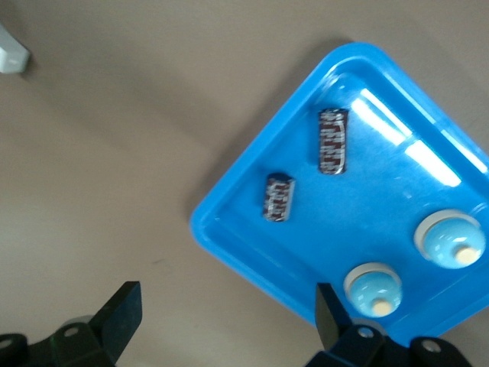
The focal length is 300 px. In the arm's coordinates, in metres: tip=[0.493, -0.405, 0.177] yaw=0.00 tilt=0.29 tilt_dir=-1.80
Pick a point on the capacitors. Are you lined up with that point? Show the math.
Capacitors: pixel (279, 197)
Going straight down, the gripper lands at: (247, 183)
Gap right in the image ~ 0.034 m
Gap up in the image ~ -0.005 m
Image right, in the arm's axes = (cos(yaw), sin(yaw)) = (cos(0.00), sin(0.00)) = (1.000, 0.000)
Image up, in the arm's axes = (-sin(yaw), cos(yaw)) = (0.000, 1.000)
Move = gap right * image right + gap up * image up = 0.034 * (1.000, 0.000) + (-0.005) * (0.000, 1.000) = (0.034, -0.005) m
New position = tip + move = (0.493, -0.405) + (0.034, -0.005) = (0.527, -0.410) m
Distance to move = sqrt(0.034**2 + (-0.005)**2) = 0.034 m
Lined up (within 0.02 m)? 0.034 >= 0.02, so no
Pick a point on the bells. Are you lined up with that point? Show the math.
Bells: pixel (373, 288)
Going straight down, the gripper lands at: (247, 183)
Gap right in the image ~ 0.144 m
Gap up in the image ~ -0.118 m
Image right, in the arm's axes = (cos(yaw), sin(yaw)) = (cos(0.00), sin(0.00)) = (1.000, 0.000)
Image up, in the arm's axes = (-sin(yaw), cos(yaw)) = (0.000, 1.000)
Move = gap right * image right + gap up * image up = 0.144 * (1.000, 0.000) + (-0.118) * (0.000, 1.000) = (0.144, -0.118) m
New position = tip + move = (0.493, -0.405) + (0.144, -0.118) = (0.637, -0.523) m
Distance to move = sqrt(0.144**2 + (-0.118)**2) = 0.186 m
Lined up (within 0.02 m)? 0.186 >= 0.02, so no
